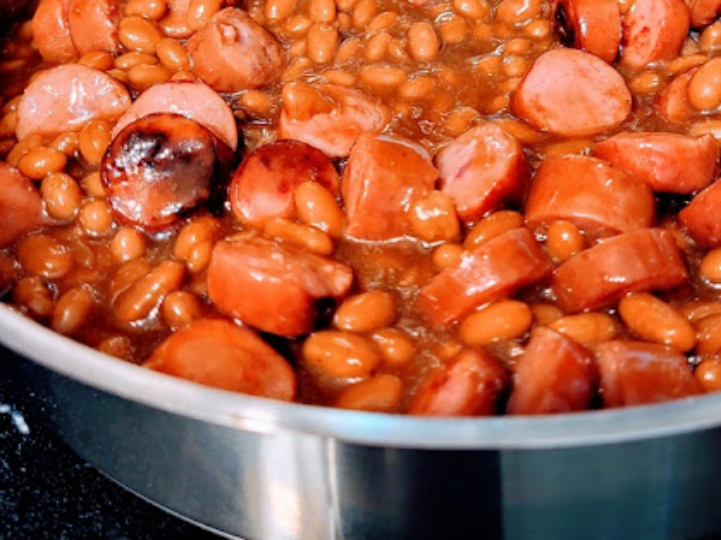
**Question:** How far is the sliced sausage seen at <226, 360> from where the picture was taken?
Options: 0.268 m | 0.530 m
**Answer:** 0.268 m

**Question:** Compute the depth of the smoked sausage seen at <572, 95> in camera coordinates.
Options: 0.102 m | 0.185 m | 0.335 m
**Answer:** 0.335 m

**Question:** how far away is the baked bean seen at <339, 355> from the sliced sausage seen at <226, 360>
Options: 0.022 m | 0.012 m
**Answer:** 0.022 m

